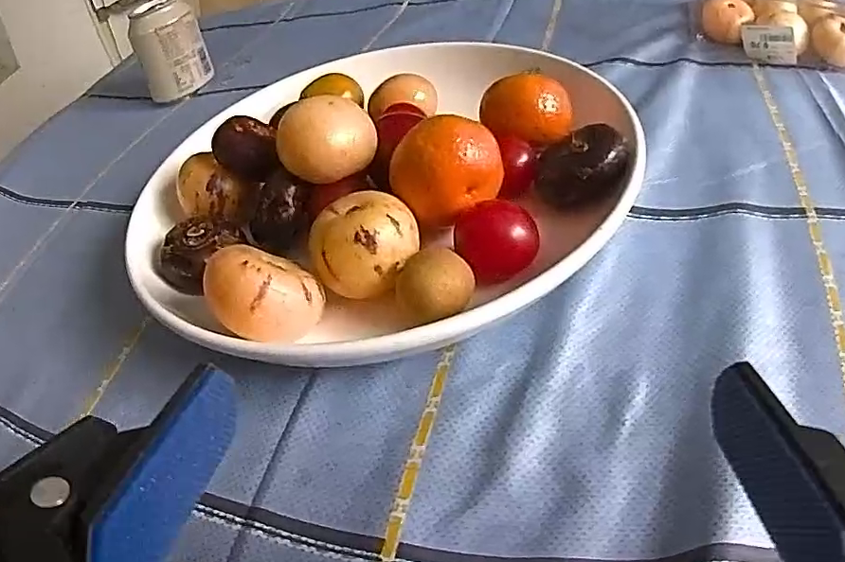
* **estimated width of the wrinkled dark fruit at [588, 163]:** 3.0 cm
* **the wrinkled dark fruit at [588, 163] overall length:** 4.4 cm
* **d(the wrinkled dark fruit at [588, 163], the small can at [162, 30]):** 39.1 cm
